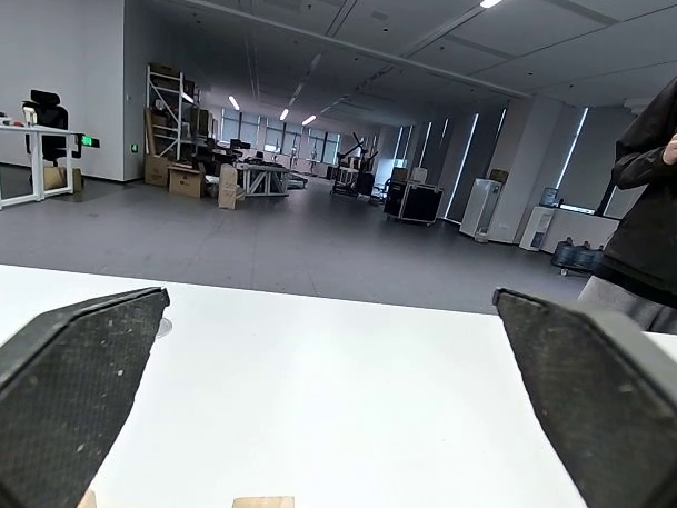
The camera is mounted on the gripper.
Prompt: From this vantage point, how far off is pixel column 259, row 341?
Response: Somewhere near 0.385 meters.

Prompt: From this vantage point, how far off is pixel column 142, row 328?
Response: Somewhere near 0.087 meters.

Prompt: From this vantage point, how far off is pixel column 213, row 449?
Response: Somewhere near 0.243 meters.

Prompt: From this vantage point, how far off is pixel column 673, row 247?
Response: Somewhere near 0.966 meters.

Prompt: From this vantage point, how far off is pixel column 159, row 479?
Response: Somewhere near 0.214 meters.

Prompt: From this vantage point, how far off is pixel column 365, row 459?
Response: Somewhere near 0.259 meters.

